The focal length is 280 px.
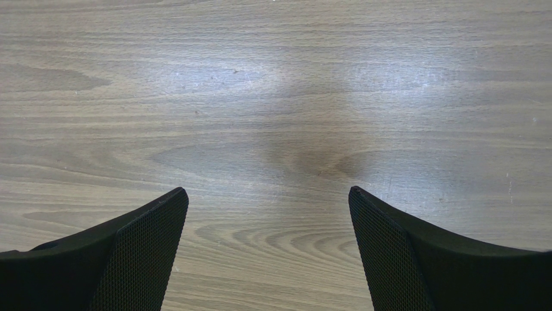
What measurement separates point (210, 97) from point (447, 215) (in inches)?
8.02

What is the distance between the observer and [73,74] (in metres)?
0.242

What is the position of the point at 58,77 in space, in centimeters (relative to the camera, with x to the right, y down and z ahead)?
(-19.2, -7.0, 24.6)

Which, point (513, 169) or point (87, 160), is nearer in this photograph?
point (513, 169)

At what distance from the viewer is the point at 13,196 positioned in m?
0.283

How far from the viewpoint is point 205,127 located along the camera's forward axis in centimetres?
23.1

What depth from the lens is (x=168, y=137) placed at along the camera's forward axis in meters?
0.239

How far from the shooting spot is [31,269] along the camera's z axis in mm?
57

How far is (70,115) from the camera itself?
0.825 feet

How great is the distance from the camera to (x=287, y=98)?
21.4 cm

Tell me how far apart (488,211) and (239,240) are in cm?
19.6

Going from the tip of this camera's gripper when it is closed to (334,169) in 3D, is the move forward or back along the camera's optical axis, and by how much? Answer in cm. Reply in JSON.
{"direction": "forward", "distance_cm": 7.0}

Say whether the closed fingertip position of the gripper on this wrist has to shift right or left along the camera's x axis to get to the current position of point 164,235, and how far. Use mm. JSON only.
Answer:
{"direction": "left", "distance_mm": 43}

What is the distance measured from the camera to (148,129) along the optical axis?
24.1cm

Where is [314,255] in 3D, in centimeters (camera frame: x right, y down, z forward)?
(3.2, 8.4, 23.7)

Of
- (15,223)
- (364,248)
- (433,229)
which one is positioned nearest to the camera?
(433,229)

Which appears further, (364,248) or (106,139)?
(106,139)

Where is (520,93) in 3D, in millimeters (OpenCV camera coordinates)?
(163, -42, 186)

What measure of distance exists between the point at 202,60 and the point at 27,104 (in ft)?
0.585

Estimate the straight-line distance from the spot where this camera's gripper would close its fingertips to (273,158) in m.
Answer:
0.079

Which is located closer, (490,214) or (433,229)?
(433,229)

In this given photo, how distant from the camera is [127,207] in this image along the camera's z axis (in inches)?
10.27

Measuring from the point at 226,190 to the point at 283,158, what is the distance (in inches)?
2.22

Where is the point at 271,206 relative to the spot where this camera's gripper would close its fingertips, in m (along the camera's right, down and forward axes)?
(0.001, 0.021, 0.086)

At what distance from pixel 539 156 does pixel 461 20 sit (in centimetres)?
10.7

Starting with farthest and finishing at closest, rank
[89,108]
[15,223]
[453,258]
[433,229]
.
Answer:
1. [15,223]
2. [89,108]
3. [433,229]
4. [453,258]

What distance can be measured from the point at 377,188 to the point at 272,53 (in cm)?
13.0
